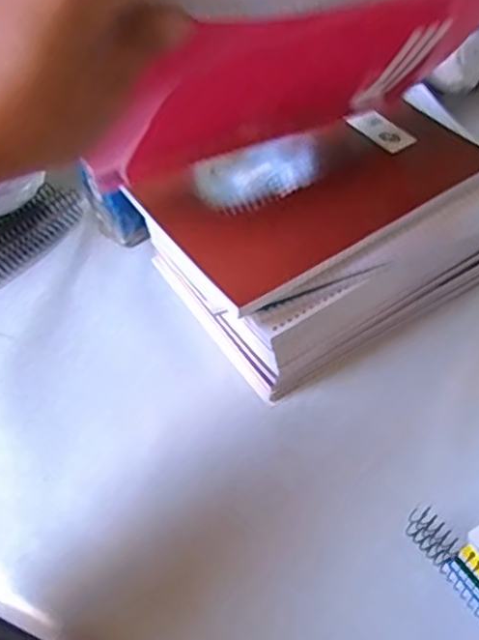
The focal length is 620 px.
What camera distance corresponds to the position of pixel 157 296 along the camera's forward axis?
0.553 meters

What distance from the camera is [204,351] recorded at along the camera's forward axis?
0.506m

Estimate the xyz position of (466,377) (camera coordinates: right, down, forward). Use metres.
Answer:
(0.170, 0.044, 0.444)

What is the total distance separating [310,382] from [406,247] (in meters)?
0.123

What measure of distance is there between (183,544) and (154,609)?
0.146 ft

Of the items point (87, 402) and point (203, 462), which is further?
point (87, 402)

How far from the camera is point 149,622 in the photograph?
36.5 cm

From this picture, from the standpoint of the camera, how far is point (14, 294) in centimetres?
57.7

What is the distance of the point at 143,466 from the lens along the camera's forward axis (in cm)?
44.1

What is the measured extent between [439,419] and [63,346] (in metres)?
0.308

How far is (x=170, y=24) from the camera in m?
0.293

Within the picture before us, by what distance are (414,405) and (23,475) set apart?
11.20 inches

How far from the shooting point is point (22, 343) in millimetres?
537

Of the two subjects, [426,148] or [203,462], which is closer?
[203,462]

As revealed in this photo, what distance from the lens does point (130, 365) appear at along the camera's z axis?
50.5 cm

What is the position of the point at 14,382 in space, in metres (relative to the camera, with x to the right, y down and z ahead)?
(-0.176, 0.053, 0.510)

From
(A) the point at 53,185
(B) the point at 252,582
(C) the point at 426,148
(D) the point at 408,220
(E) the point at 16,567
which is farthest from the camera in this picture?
(A) the point at 53,185

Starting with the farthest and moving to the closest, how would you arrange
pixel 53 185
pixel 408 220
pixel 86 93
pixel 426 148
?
pixel 53 185, pixel 426 148, pixel 408 220, pixel 86 93

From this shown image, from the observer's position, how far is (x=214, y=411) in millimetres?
464

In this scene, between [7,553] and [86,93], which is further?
[7,553]

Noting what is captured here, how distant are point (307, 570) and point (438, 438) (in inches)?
5.13

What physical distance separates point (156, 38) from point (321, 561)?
0.294m

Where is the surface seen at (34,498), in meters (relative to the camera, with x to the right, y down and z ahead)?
(-0.142, 0.126, 0.435)
